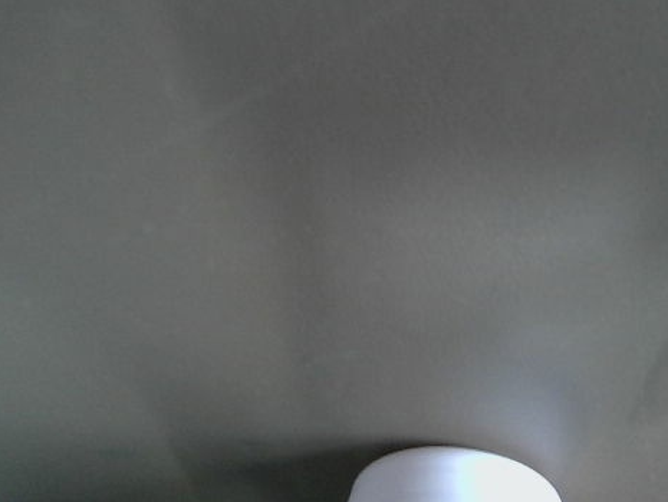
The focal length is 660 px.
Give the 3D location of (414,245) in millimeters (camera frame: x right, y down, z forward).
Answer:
(15, -1, 121)

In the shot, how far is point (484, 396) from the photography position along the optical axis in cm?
15.4

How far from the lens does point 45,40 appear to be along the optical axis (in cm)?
10.2

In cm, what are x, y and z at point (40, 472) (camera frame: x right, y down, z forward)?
(-9.8, 7.4, 23.3)

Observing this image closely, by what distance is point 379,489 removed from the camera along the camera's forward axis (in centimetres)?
17.2

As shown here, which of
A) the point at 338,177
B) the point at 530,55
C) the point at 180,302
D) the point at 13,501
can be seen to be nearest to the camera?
the point at 530,55

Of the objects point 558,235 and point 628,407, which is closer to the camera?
point 558,235

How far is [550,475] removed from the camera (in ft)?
0.584

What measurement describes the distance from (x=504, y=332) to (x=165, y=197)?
0.235 ft

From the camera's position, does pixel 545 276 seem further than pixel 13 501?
No

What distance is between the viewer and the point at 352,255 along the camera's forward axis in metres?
0.126

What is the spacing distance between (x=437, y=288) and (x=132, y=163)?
0.060 m

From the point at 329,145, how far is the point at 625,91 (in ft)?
0.149

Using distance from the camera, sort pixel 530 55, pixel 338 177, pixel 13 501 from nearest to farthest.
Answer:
pixel 530 55, pixel 338 177, pixel 13 501

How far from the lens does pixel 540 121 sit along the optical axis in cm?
9.6

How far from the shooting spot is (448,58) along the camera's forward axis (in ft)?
0.301

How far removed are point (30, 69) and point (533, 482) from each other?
5.81 inches

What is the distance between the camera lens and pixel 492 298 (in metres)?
0.128

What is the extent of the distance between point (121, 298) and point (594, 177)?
10.1cm

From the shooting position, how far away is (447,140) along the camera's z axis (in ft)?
0.334

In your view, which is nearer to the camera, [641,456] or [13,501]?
[641,456]

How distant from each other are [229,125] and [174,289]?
0.159 ft

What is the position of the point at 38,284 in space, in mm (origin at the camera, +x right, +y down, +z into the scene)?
(-64, 7, 150)
